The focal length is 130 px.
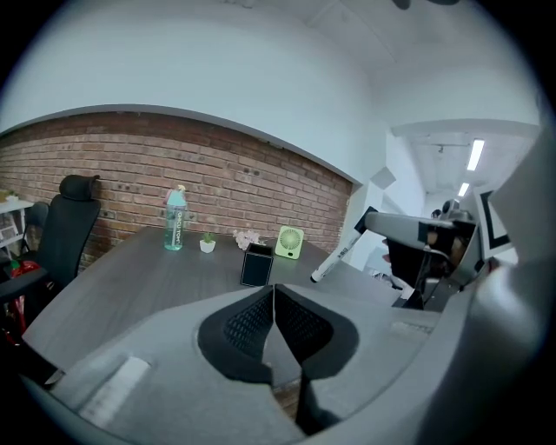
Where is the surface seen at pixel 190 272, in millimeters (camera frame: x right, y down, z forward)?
(-294, 175, 383)

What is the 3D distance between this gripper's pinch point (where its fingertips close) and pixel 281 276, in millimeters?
428

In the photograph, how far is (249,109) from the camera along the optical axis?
2.030 ft

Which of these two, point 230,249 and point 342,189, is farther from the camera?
point 342,189

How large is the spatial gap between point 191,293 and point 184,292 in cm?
2.0

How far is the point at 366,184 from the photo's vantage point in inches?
46.33

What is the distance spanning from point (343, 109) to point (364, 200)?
90.9cm

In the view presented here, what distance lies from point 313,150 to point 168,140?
0.95 metres

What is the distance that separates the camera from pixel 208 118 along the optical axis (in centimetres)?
57.5

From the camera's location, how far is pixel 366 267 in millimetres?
1598

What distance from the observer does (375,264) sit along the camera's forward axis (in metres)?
1.67

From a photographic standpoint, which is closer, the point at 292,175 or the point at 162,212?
the point at 162,212

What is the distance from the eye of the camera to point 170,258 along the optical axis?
41.4 centimetres

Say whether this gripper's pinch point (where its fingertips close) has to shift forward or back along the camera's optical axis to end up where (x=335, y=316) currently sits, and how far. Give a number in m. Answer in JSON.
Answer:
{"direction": "back", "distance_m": 0.050}

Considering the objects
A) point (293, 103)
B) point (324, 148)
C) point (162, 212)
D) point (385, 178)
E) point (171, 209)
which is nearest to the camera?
point (171, 209)

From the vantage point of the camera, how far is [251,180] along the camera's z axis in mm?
857

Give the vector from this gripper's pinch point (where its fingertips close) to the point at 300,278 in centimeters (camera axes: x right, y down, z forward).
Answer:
(8.7, 18.5, 40.2)

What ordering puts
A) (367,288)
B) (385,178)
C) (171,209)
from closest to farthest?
(171,209) → (367,288) → (385,178)

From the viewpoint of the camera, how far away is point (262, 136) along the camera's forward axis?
73.6 centimetres

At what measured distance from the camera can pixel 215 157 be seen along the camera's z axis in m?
0.73

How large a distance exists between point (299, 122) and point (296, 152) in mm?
209

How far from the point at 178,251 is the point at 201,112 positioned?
2.324 feet

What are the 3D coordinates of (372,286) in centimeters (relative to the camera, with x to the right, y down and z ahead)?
(45.9, 31.6, 51.4)

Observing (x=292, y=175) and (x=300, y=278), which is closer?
(x=300, y=278)

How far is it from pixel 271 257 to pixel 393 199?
2.34 m

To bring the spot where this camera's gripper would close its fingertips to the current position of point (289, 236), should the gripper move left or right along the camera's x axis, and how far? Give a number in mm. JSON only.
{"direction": "right", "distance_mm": 62}

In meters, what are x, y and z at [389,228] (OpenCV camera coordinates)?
(0.125, 0.008, 0.120)
